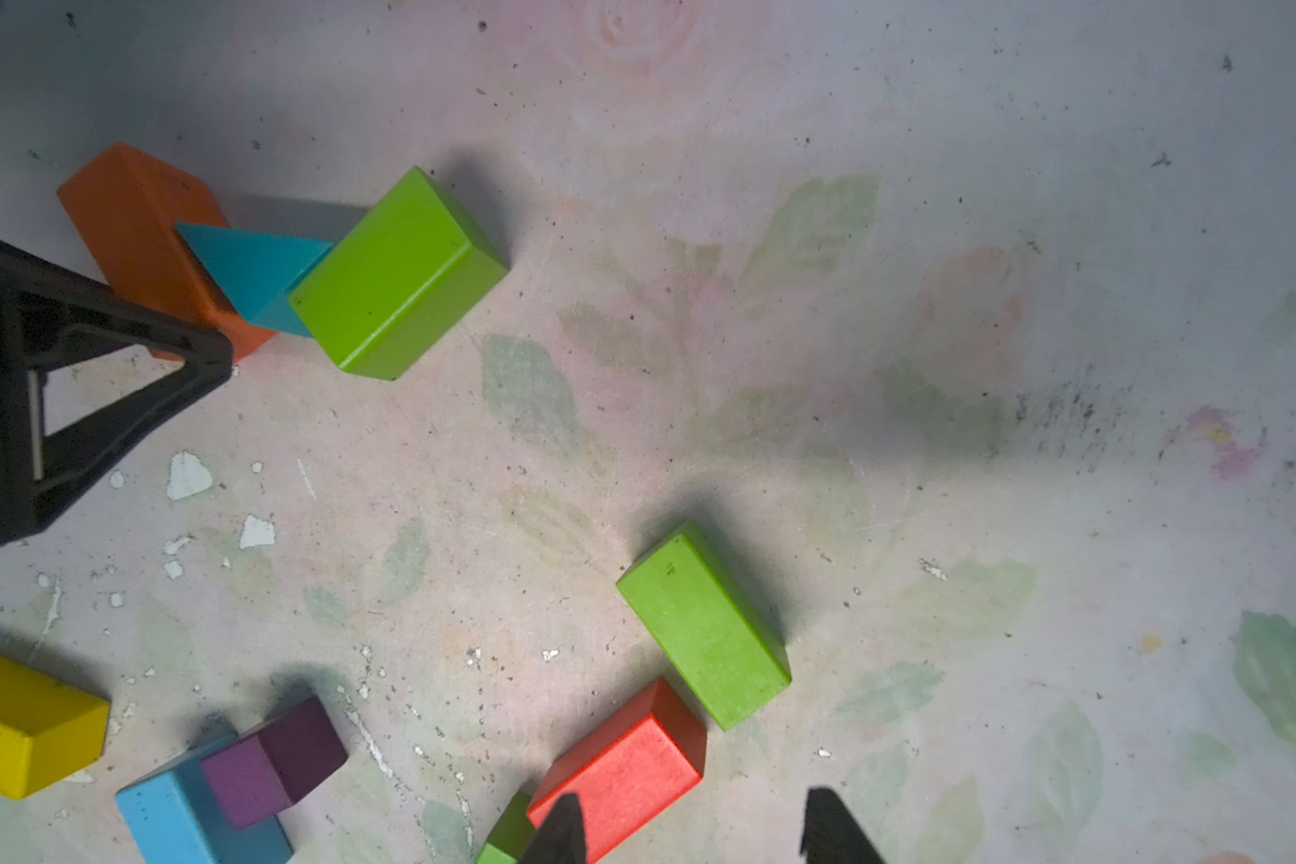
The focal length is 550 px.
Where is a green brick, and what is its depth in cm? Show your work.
Position in the image: (398, 280)
Edge pixels: (327, 352), (466, 213)
Apparent span = √((466 - 327)² + (352 - 213)²) = 197 px
Physical span ≈ 6.3 cm
Distance = focal length · physical span / apparent span = 550 · 6.3 / 197 = 17.6 cm
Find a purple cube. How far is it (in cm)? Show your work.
Position in the image: (269, 769)
Edge pixels: (255, 729), (298, 801)
Apparent span = √((298 - 255)² + (801 - 729)²) = 84 px
Physical span ≈ 3.0 cm
Distance = focal length · physical span / apparent span = 550 · 3.0 / 84 = 19.6 cm
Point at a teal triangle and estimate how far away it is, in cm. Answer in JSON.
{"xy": [253, 264], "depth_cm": 18.2}
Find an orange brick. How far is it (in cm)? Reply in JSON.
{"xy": [129, 196], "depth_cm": 17.7}
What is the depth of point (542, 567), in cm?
21.6
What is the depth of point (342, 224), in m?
0.21
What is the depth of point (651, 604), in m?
0.18
